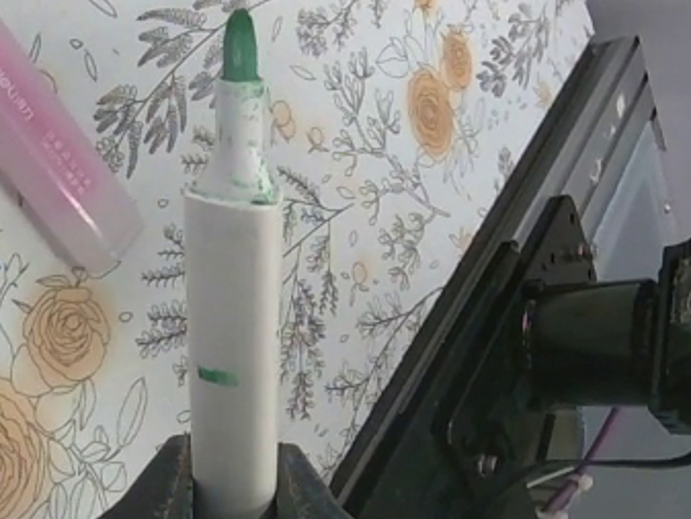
Relative to the camera, the spot at (x=595, y=202) sits at a depth of 54.4 cm.
In this photo, of the spot at (x=179, y=497) and the spot at (x=1, y=52), the one closer to the camera is the spot at (x=179, y=497).
Between the spot at (x=181, y=21) and the spot at (x=97, y=405), the one lying at greater depth is the spot at (x=181, y=21).
